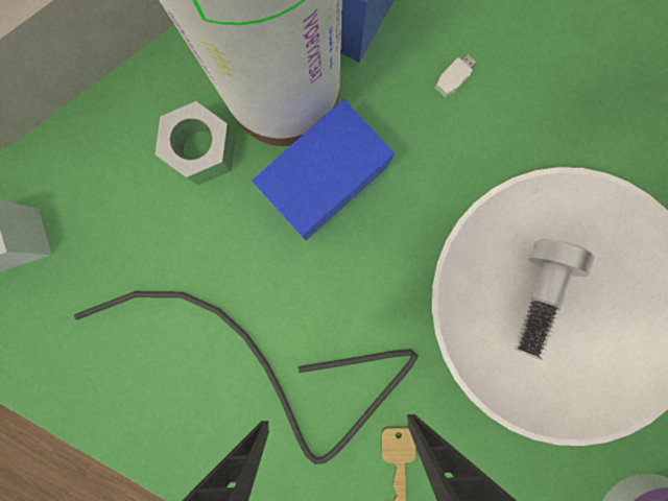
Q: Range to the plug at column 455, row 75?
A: Close to 0.237 metres.
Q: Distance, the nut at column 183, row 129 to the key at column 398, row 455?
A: roughly 0.231 metres
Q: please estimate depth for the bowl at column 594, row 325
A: The camera is 0.232 metres from the bowl at column 594, row 325.
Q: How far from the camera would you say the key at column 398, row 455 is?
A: Roughly 0.229 metres from the viewpoint.
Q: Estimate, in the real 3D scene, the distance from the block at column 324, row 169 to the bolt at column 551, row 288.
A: Roughly 0.139 metres in a straight line.
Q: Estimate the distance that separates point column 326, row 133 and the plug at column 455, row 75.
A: My estimate is 0.092 metres.
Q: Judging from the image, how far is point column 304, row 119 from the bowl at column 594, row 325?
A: Around 0.207 metres, point to point.
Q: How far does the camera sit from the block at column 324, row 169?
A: Around 0.212 metres.
